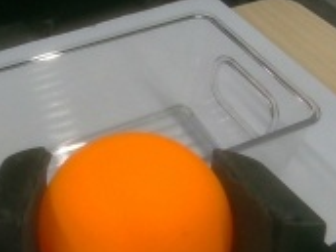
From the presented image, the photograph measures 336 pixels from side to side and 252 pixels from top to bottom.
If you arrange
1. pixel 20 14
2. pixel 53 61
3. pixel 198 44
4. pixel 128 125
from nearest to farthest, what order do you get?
pixel 53 61, pixel 198 44, pixel 128 125, pixel 20 14

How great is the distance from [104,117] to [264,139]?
11.7 cm

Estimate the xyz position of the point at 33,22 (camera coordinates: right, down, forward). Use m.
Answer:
(-0.415, -0.323, 1.289)

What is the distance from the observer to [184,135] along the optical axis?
28.8cm

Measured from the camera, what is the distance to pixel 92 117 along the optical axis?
0.271 meters

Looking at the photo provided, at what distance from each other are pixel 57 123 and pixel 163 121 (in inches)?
2.93

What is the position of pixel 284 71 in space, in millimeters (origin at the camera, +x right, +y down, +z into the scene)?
(86, -41, 349)

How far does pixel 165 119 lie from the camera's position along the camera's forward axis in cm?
29.6

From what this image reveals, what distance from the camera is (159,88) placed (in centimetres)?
28.5

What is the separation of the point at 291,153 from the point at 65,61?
12.6 centimetres

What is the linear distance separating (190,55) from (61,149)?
0.329 feet

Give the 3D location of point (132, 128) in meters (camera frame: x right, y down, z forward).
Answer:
(-0.025, 0.001, 0.289)

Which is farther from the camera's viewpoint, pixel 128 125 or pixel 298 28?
pixel 298 28

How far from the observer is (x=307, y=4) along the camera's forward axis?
1.730 meters

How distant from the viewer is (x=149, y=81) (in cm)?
27.5

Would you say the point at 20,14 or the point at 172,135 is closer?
the point at 172,135

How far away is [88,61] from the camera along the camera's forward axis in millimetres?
237

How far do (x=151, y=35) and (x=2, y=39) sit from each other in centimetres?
116.7

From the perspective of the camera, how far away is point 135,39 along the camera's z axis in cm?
24.5

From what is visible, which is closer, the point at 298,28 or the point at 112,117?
the point at 112,117

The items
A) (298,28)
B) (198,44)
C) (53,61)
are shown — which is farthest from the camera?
(298,28)

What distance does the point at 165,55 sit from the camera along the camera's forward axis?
0.266m

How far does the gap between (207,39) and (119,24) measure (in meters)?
0.137
